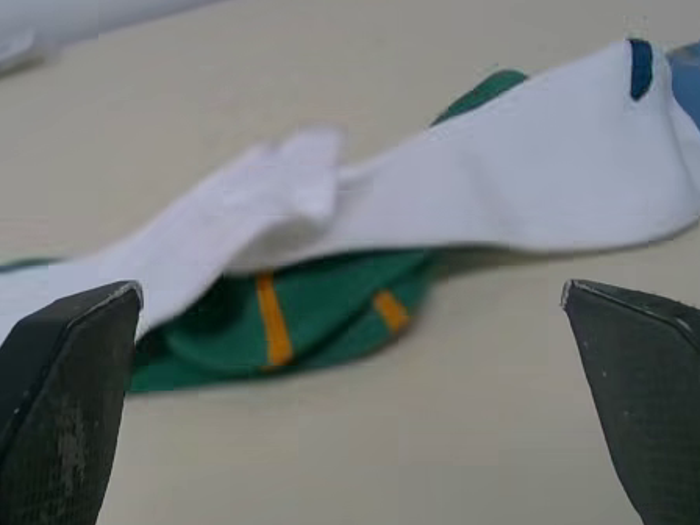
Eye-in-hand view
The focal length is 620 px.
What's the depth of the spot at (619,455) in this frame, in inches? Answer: It's roughly 3.6 inches from the lens.
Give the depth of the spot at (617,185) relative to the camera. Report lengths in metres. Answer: Its depth is about 0.224 metres.
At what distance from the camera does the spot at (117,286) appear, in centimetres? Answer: 9.5 centimetres from the camera.
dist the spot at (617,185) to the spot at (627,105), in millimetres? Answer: Best guess: 31 millimetres.
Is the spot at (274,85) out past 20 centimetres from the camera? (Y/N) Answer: Y
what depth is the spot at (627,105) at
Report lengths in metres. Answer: 0.230 metres from the camera.
